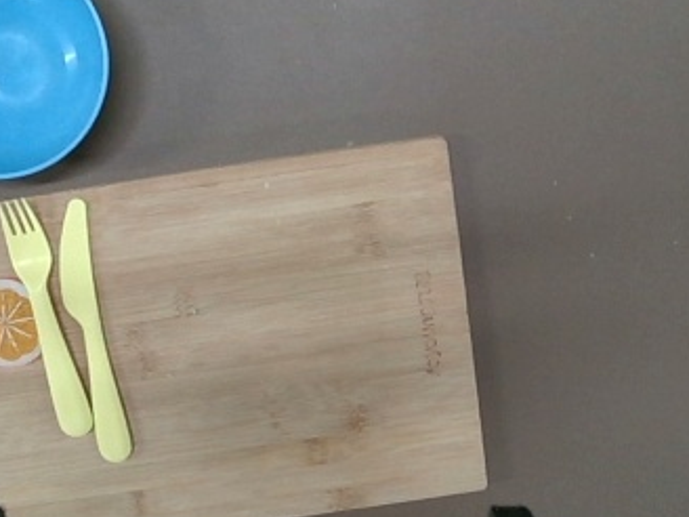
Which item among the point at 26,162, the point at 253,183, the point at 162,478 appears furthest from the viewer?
the point at 162,478

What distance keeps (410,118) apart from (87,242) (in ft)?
0.721

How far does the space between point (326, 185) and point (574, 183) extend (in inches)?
6.37

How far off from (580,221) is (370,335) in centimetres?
15.6

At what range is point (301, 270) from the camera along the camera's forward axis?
0.520 meters

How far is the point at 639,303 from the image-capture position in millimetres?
551

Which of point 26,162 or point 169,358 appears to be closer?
point 26,162

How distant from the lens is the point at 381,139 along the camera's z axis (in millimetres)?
521

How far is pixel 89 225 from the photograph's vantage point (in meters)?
0.506

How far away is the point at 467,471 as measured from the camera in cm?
55.1

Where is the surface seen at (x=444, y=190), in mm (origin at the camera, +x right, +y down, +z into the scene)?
(62, -44, 516)

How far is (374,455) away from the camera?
545 mm

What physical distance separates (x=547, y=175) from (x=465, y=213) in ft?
0.190

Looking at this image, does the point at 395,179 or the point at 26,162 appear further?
the point at 395,179

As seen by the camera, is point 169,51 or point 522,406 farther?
point 522,406

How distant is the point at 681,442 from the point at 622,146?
0.680 feet

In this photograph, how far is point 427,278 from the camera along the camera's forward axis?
526 mm

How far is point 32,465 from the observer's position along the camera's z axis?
1.749 ft

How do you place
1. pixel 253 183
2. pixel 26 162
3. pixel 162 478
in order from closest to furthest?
1. pixel 26 162
2. pixel 253 183
3. pixel 162 478

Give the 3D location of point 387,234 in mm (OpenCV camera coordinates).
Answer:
(27, -16, 519)

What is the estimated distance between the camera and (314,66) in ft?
1.674

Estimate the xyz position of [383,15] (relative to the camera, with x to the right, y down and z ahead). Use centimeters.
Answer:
(2.4, -15.3, 50.7)

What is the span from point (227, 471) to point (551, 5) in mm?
366
